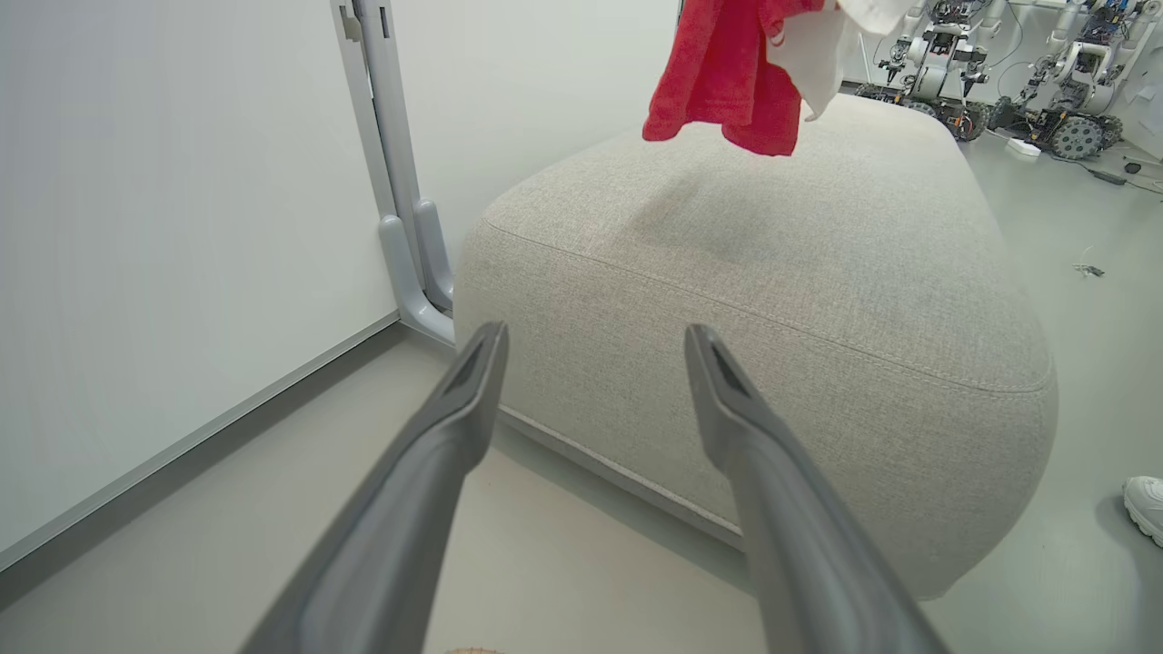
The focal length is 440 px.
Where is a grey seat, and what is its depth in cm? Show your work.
Location: (772, 254)
Opposite edges: (475, 223), (1057, 396)
Apparent size = √((1057 - 475)² + (396 - 223)²) = 607 px
Actual size ≈ 50.7 cm
Distance from the camera = focal length × actual size / apparent size = 440 × 50.7 / 607 = 36.8 cm
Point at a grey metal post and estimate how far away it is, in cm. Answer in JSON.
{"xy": [404, 207], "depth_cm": 67.4}
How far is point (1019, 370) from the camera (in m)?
0.291
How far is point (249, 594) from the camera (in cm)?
45.2
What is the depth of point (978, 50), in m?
1.941
